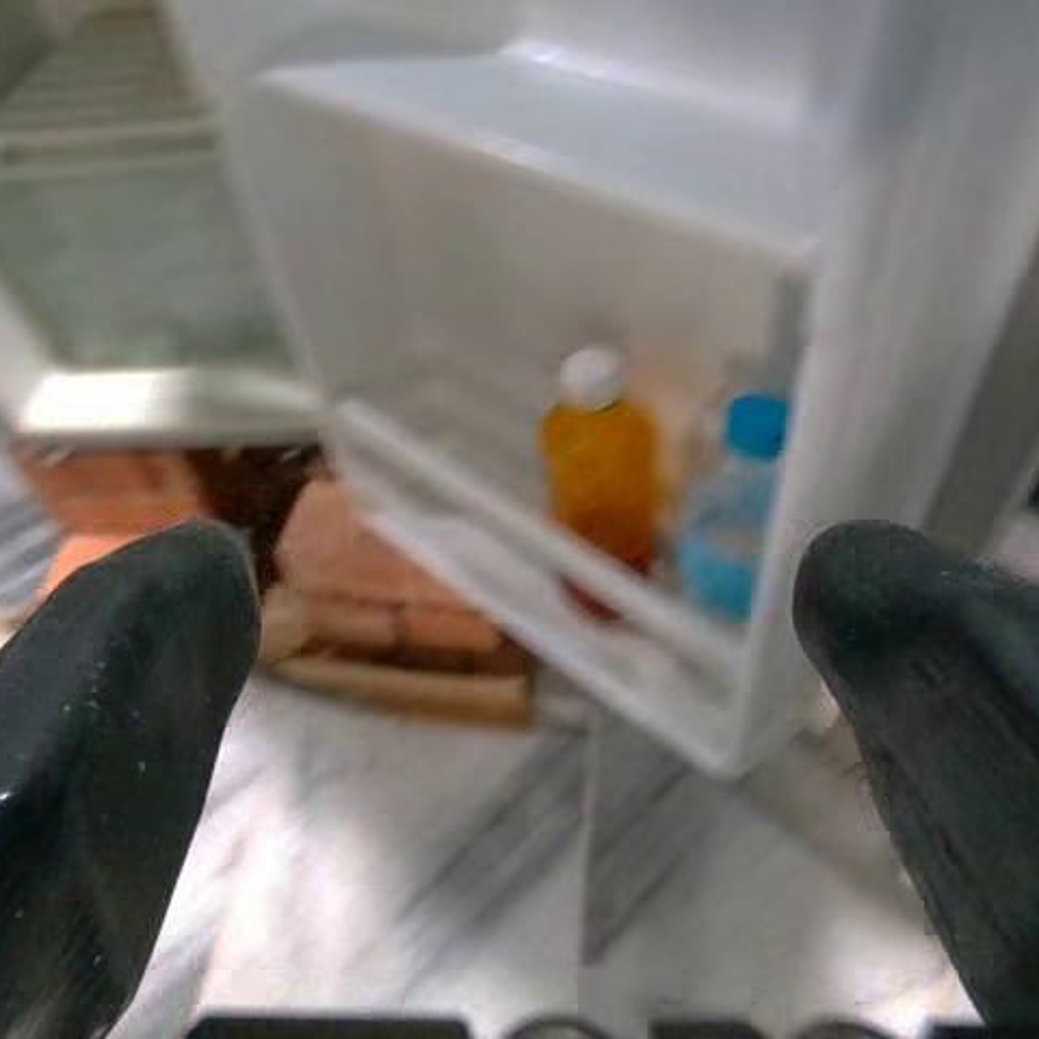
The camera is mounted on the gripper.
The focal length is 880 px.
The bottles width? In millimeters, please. 58
